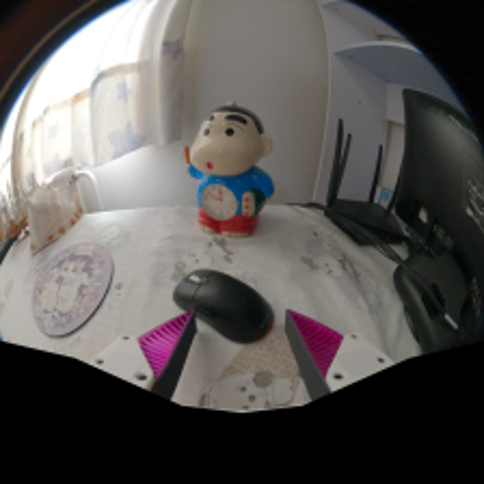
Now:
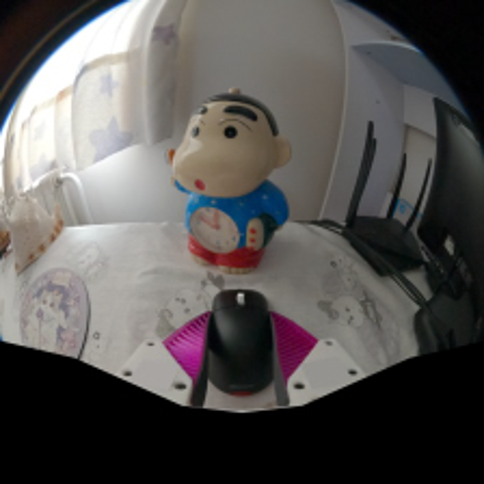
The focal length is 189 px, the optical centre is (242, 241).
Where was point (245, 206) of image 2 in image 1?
[240, 182]
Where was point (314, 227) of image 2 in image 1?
[299, 208]
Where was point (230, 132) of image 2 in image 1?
[229, 132]
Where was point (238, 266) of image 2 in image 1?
[237, 231]
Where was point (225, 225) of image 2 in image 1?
[227, 198]
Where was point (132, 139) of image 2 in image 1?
[145, 140]
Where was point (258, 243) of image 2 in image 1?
[251, 210]
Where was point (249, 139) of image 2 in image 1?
[242, 136]
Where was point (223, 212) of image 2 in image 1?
[225, 187]
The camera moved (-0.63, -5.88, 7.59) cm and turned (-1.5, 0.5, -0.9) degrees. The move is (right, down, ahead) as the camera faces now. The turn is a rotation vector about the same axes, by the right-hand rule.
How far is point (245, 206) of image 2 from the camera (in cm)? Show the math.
In image 1: (240, 182)
Lens distortion: small
Corrected for the turn = (240, 182) rotated by (1.5, -0.5, 0.9) degrees = (239, 176)
Shift in y = 176 - 206 = -30 px
Pixels from centre = 176 - 241 = -65 px
Depth = (focal length * move down - pixels from centre * move ahead) / shift = (189 * (-5.88) - (-65) * 7.59) / (-30) = (-1111.32 - (-493.35)) / (-30) = -617.97 / (-30) = 20.6 cm
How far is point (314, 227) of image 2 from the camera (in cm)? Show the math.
In image 1: (299, 208)
Lens distortion: small
Corrected for the turn = (299, 208) rotated by (1.5, -0.5, 0.9) degrees = (298, 204)
Shift in y = 204 - 227 = -23 px
Pixels from centre = 204 - 241 = -37 px
Depth = (focal length * move down - pixels from centre * move ahead) / shift = (189 * (-5.88) - (-37) * 7.59) / (-23) = (-1111.32 - (-280.83)) / (-23) = -830.49 / (-23) = 36.1 cm
